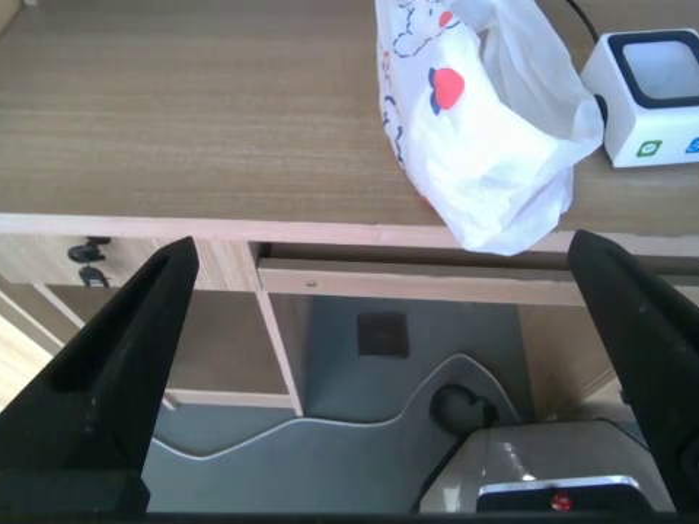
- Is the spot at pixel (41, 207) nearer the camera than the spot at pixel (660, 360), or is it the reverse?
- The spot at pixel (660, 360)
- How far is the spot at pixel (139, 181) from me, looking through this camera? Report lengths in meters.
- About 0.436 meters
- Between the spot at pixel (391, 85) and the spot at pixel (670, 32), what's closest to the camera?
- The spot at pixel (391, 85)
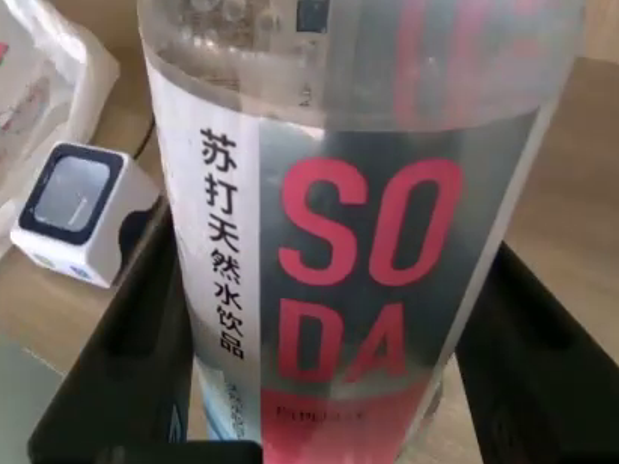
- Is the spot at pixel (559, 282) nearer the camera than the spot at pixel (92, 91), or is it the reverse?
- The spot at pixel (559, 282)
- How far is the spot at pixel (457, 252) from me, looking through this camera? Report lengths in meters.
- About 0.073 meters
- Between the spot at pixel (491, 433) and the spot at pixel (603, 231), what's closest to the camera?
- The spot at pixel (491, 433)
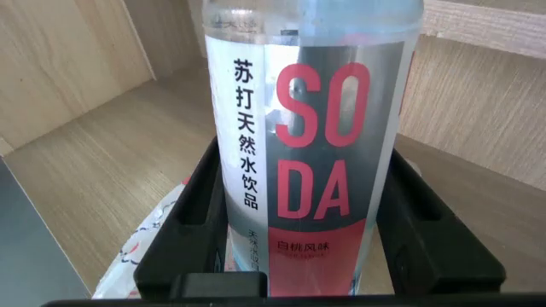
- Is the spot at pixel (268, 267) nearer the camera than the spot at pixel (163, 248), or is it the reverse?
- The spot at pixel (163, 248)
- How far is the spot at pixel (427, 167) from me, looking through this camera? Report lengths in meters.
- About 0.443 meters
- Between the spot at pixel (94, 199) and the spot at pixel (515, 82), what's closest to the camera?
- The spot at pixel (515, 82)
